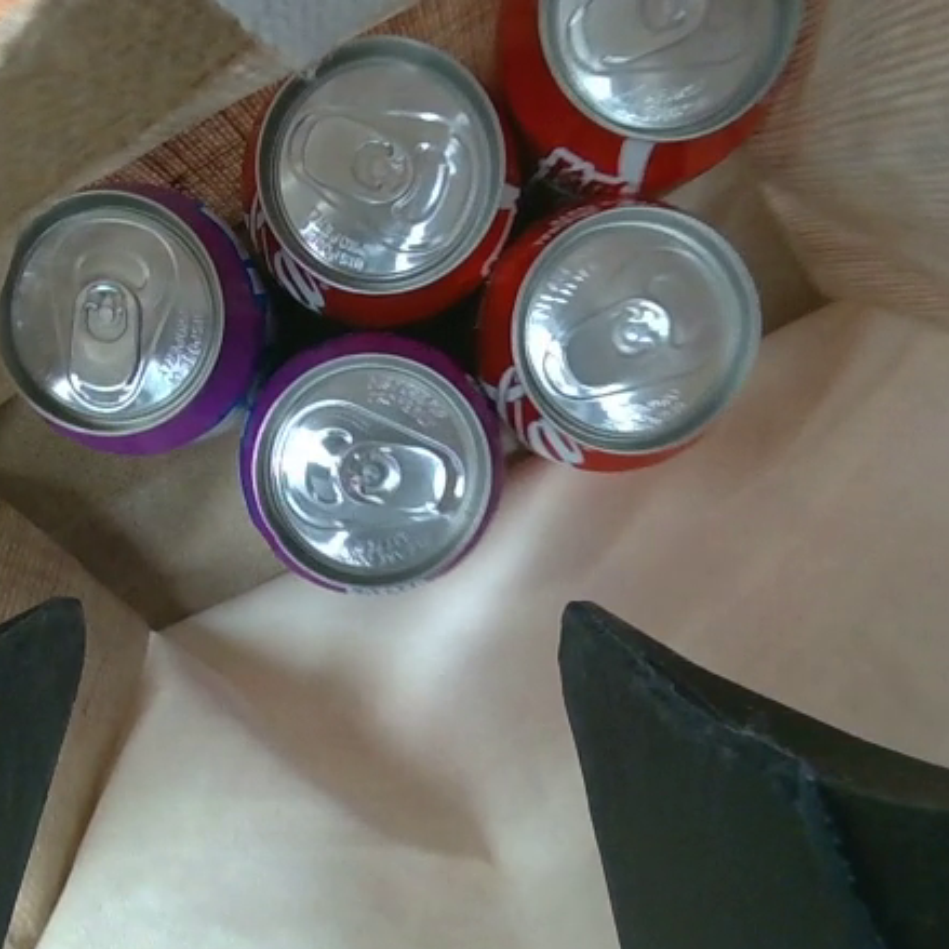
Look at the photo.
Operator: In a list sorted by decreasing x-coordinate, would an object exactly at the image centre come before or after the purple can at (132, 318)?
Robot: Before
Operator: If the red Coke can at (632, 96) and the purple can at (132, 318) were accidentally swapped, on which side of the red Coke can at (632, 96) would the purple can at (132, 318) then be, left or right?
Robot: Right
